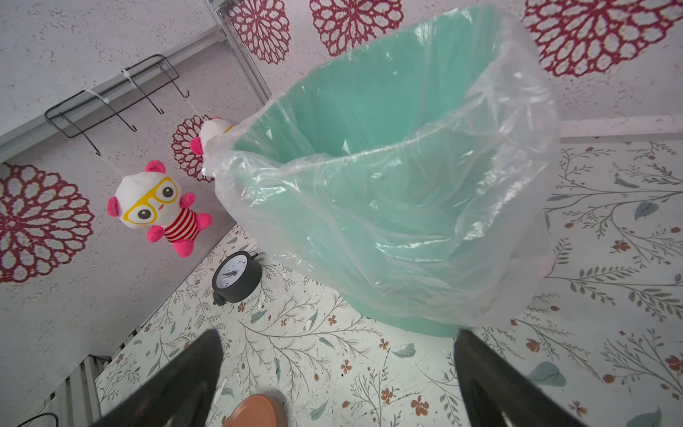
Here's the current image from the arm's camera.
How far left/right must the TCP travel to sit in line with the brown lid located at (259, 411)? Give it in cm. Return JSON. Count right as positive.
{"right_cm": -9.9}
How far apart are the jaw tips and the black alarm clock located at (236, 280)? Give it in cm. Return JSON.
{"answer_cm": 40.4}
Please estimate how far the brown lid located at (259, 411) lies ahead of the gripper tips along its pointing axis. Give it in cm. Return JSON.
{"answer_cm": 9.5}
